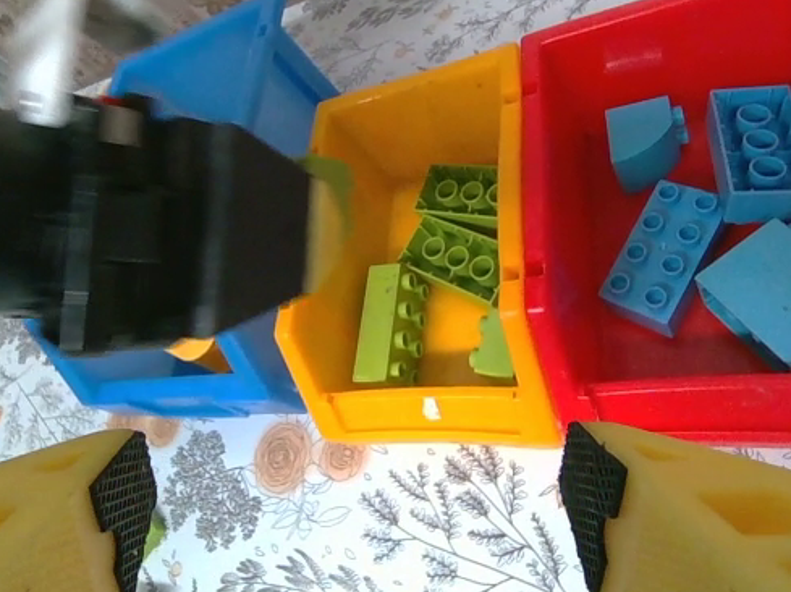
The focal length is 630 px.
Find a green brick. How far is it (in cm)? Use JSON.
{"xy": [389, 351], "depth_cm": 31.4}
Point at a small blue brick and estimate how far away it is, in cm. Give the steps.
Pixel: (676, 230)
Endpoints: (634, 318), (698, 190)
Size in the image = sqrt((698 - 634)^2 + (318 - 190)^2) = 143 px
Real size: about 6.5 cm
Depth = focal length * real size / size in the image = 630 * 6.5 / 143 = 28.6 cm
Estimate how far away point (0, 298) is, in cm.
15.6
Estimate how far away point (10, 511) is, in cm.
6.8
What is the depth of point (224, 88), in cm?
45.9
